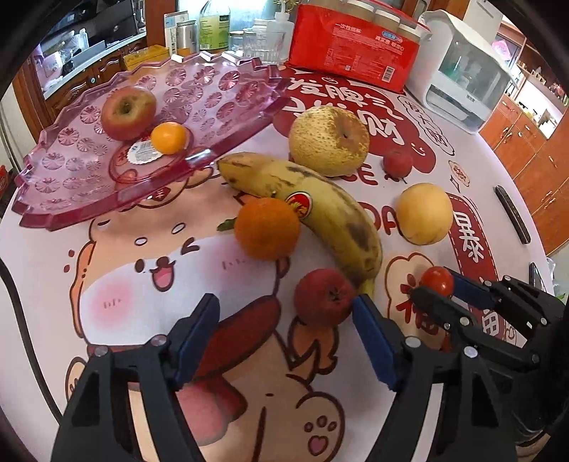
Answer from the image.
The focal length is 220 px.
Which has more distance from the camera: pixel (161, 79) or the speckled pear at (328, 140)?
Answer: pixel (161, 79)
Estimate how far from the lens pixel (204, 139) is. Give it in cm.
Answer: 18.5 centimeters
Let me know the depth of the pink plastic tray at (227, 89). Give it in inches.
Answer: 7.6 inches
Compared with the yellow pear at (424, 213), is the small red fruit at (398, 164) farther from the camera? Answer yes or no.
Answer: yes
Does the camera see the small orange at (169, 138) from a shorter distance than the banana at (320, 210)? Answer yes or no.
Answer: no
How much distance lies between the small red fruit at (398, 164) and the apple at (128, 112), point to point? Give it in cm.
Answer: 27.8 centimeters
